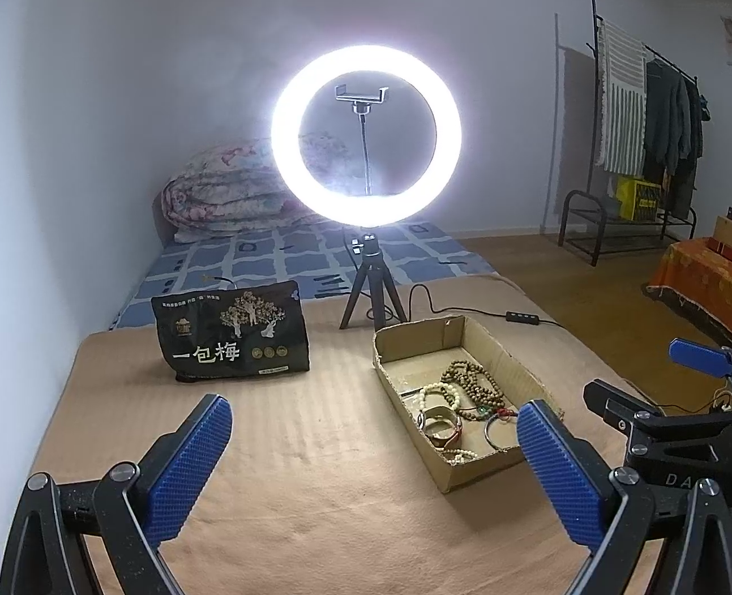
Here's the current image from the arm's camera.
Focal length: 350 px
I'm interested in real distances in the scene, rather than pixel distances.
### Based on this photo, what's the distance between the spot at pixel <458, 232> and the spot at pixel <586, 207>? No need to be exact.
95 cm

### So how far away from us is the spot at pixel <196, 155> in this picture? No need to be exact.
108 cm

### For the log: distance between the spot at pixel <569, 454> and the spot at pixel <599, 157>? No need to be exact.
217 cm

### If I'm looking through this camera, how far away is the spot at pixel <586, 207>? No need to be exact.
196 cm

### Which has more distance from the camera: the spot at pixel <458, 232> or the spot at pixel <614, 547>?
The spot at pixel <458, 232>

